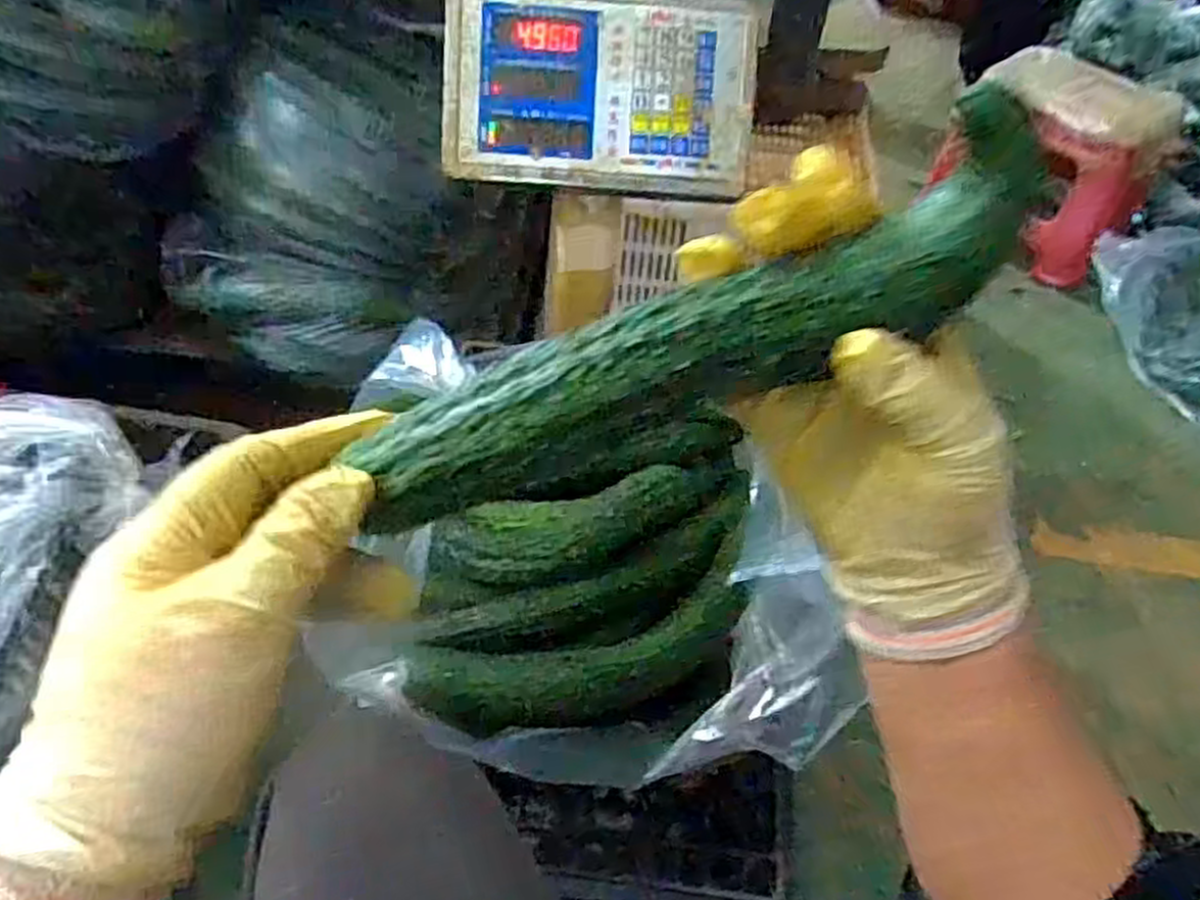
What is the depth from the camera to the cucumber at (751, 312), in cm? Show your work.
Edge pixels: (373, 534), (1041, 156)
Actual size across the view ≈ 24.0 cm
Size in the image = √((1041 - 373)² + (534 - 156)²) = 768 px
Focal length ≈ 800 px
Depth = focal length · actual size / size in the image = 800 · 24.0 / 768 = 25.0 cm
